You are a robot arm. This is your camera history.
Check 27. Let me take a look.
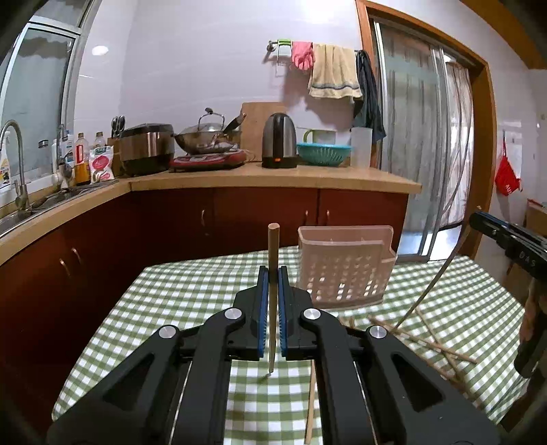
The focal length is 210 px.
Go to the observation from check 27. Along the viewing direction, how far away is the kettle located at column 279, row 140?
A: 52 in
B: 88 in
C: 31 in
C
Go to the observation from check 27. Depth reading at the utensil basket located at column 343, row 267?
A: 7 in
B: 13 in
B
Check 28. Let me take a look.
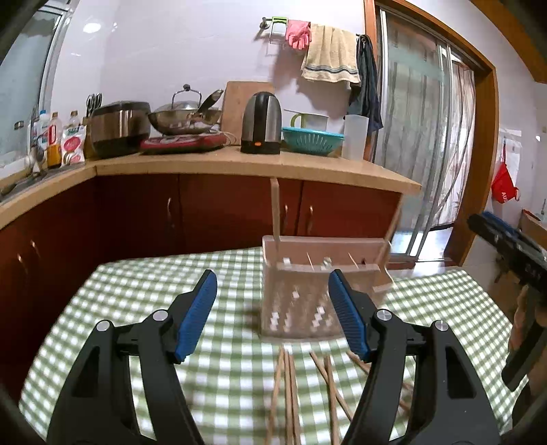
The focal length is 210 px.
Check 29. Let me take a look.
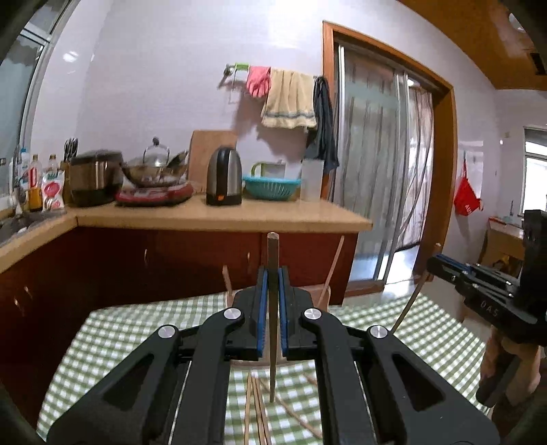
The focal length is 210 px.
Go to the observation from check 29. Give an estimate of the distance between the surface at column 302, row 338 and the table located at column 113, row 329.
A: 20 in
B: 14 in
A
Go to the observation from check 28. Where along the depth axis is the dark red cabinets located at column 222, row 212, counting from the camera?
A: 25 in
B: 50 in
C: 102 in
A
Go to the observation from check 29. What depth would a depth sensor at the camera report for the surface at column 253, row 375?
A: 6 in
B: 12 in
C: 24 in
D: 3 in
B
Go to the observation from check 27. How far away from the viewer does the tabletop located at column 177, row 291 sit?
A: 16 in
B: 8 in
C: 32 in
A
